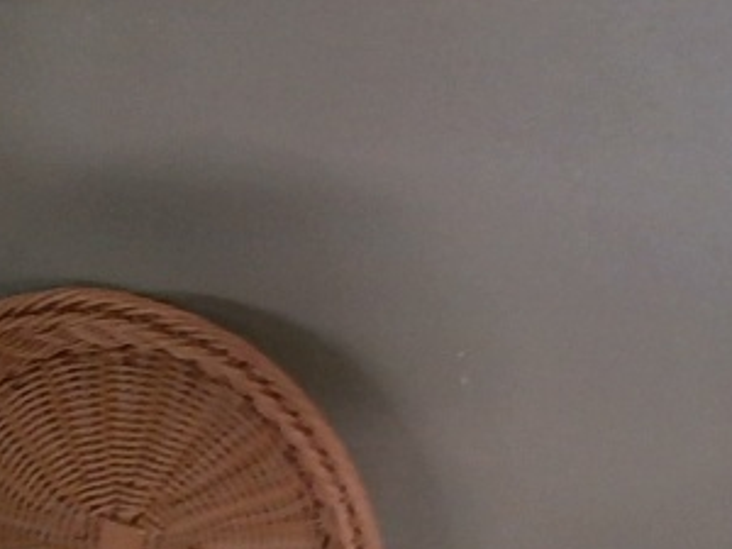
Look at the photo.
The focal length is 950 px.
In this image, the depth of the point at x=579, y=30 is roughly 46 cm.
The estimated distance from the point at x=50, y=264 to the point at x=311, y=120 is 16 cm.
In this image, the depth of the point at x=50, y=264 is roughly 52 cm.
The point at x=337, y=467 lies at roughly 45 cm from the camera.
